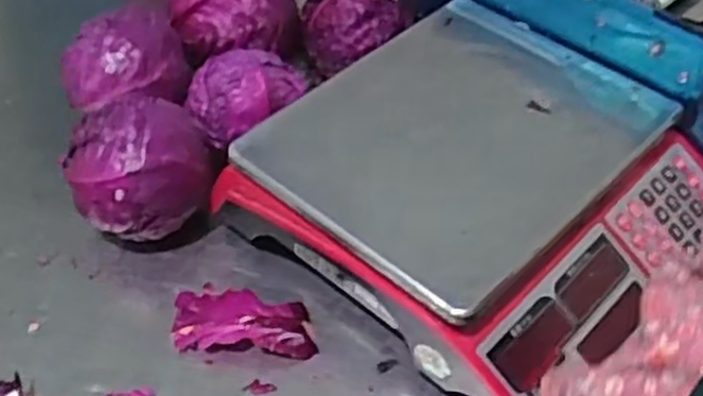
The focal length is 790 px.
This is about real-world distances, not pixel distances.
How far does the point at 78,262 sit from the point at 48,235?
0.152ft

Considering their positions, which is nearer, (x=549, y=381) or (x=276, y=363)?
(x=549, y=381)

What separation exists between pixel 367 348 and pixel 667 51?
1.081ft

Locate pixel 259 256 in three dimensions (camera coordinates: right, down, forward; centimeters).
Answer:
(-7.6, 4.8, 64.6)

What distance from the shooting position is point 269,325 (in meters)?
0.574

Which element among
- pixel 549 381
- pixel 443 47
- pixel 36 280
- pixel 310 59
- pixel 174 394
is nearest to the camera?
pixel 549 381

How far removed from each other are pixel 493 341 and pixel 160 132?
28.5 cm

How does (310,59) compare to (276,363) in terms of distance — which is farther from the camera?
(310,59)

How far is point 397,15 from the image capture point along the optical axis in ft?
2.475

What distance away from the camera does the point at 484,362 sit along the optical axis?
0.516 metres

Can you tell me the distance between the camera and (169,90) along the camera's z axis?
0.684 meters

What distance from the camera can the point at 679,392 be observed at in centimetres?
37.4

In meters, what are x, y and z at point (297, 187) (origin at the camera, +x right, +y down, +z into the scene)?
(-0.038, -0.007, 0.551)

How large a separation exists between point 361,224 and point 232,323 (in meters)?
0.124

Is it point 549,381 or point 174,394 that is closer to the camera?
point 549,381

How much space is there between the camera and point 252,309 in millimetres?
581

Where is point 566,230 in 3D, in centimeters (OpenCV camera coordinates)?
(15.0, 2.4, 57.3)

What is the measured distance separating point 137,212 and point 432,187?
0.719ft

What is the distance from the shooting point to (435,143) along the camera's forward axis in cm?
59.6

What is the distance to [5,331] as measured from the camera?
56.9cm

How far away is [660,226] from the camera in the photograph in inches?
24.81

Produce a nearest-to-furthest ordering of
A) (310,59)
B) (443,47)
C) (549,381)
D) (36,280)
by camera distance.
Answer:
1. (549,381)
2. (36,280)
3. (443,47)
4. (310,59)

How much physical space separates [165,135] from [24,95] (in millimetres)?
251
